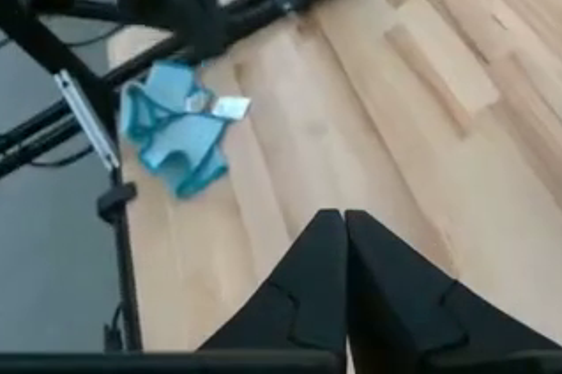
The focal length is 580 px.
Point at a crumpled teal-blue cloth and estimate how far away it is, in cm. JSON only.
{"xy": [177, 122], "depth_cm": 78.4}
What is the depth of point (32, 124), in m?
0.90
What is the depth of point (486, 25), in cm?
67.9
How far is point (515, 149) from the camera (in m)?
0.58
